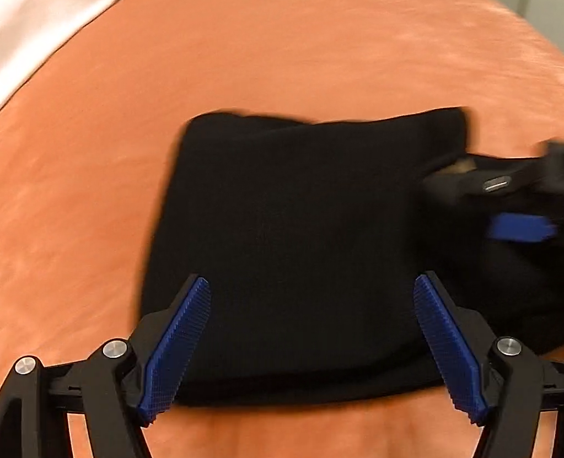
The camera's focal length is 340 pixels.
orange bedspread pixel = (x=312, y=42)
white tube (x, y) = Not visible.
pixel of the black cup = Not in this picture.
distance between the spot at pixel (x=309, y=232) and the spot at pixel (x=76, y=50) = 59.8 centimeters.
